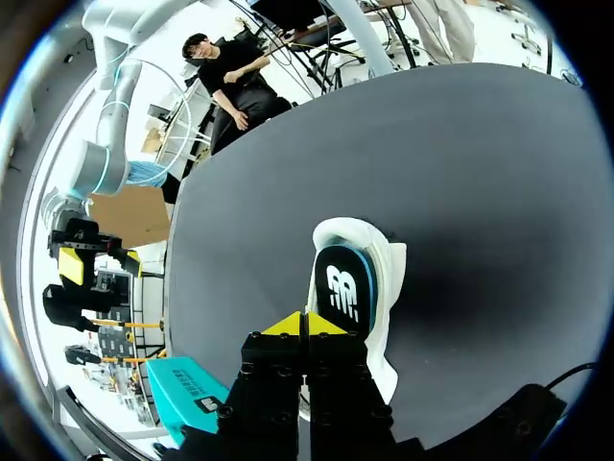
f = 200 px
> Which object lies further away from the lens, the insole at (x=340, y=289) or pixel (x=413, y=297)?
pixel (x=413, y=297)
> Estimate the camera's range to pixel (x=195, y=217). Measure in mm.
592 mm
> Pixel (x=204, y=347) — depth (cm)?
44.1 cm
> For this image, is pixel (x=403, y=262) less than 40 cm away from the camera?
yes
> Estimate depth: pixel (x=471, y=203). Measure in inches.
7.3 in
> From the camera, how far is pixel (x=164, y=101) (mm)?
2161 mm
